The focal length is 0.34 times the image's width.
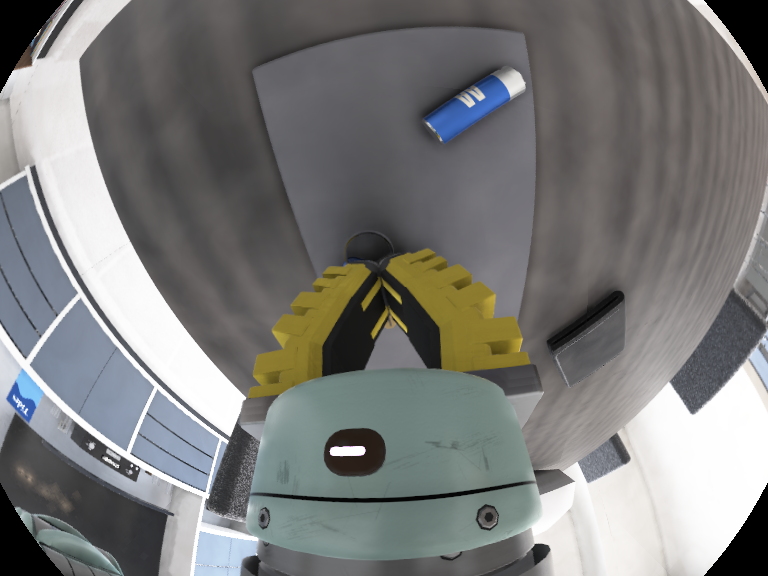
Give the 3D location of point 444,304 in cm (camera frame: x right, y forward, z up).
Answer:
(1.9, 8.1, -0.5)

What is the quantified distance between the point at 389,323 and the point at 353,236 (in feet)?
0.210

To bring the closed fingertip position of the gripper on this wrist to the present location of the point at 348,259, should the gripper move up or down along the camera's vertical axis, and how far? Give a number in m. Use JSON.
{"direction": "up", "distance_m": 0.019}

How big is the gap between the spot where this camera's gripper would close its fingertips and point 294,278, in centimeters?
7.2

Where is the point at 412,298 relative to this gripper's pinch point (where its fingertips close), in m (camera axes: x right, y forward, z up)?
(0.010, -0.028, 0.000)

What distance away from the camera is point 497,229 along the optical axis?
0.131 m

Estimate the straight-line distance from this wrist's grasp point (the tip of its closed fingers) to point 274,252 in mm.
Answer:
78

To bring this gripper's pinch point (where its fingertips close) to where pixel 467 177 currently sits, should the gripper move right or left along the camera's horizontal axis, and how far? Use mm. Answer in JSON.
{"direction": "right", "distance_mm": 40}

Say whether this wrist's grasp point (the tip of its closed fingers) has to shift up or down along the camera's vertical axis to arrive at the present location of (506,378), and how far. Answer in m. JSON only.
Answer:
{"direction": "down", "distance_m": 0.017}

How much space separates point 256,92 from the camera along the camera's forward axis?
3.62 inches

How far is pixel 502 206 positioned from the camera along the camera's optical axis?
0.405 ft

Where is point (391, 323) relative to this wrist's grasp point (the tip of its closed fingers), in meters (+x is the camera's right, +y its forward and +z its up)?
(0.004, 0.047, -0.019)

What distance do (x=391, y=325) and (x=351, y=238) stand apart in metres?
0.065

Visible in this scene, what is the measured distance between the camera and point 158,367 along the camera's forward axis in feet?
5.059

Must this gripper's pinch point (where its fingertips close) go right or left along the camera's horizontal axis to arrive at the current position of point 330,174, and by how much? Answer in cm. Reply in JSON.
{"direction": "left", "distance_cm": 2.6}

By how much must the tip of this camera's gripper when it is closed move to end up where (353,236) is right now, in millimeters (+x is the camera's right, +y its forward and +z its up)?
(-16, 9, 30)

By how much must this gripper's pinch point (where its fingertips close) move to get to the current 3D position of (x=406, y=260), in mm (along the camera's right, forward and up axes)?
(9, -12, 15)

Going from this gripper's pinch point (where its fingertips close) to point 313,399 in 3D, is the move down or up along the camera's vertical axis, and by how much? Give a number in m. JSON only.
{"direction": "down", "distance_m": 0.016}

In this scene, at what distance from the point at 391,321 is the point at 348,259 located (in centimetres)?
5.1
